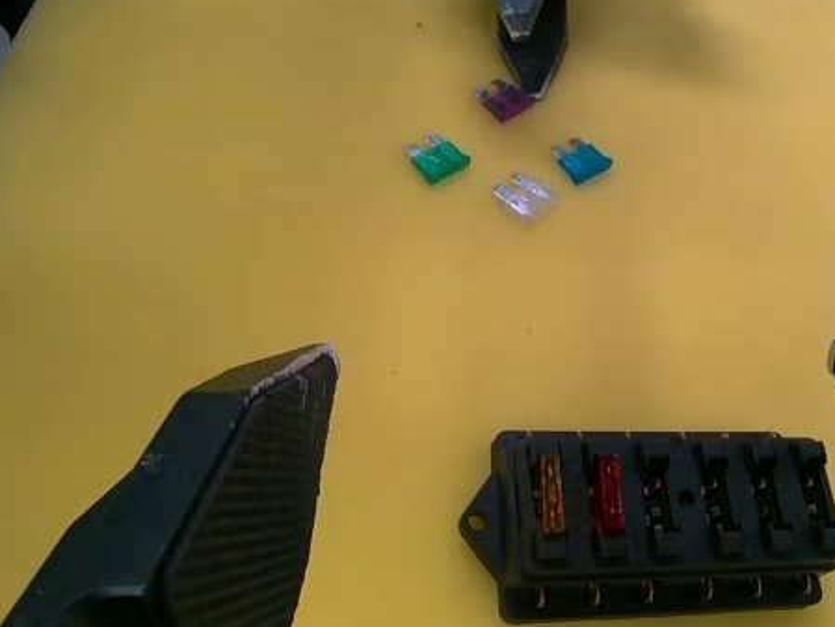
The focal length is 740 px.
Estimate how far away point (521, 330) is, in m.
0.229
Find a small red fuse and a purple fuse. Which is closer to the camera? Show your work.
Small red fuse: pixel (551, 464), depth: about 18.3 cm
Purple fuse: pixel (506, 101), depth: about 27.6 cm
Compare the depths: 18.3 < 27.6
Closer: small red fuse
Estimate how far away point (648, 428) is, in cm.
22.1
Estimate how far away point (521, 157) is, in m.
0.264
